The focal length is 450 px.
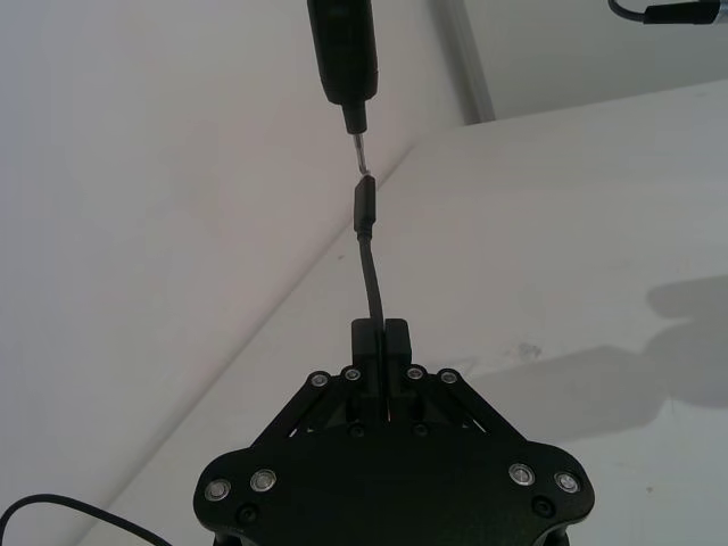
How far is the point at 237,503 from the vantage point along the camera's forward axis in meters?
0.10

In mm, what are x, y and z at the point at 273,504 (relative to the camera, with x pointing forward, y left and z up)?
(103, 21, -53)

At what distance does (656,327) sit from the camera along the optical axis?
33.9cm

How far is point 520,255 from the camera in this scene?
46.7 centimetres

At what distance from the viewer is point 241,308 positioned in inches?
20.68

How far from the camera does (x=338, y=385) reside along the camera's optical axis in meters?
0.15

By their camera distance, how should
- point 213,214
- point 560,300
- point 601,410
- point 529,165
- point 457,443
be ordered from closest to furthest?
point 457,443
point 601,410
point 560,300
point 213,214
point 529,165

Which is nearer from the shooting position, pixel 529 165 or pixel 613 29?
pixel 529 165

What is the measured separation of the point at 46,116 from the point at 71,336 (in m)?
0.18

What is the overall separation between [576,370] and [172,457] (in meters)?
0.36

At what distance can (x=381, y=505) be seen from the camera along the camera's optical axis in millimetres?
102

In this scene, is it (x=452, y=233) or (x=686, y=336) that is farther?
(x=452, y=233)

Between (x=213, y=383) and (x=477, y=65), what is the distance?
2.638 feet

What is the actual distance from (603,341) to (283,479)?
310 mm

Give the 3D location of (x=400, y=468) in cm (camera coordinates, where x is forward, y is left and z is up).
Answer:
(11.1, -0.9, -4.8)

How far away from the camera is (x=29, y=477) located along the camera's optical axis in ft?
1.14

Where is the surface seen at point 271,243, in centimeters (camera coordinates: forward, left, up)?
(56.6, 11.6, 3.9)

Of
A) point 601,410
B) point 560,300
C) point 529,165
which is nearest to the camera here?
point 601,410

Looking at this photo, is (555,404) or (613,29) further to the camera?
(613,29)

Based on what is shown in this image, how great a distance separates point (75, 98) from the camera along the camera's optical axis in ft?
1.25

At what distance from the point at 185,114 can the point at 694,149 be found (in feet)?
1.98

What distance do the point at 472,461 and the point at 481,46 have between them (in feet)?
3.11

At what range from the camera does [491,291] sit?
431 mm
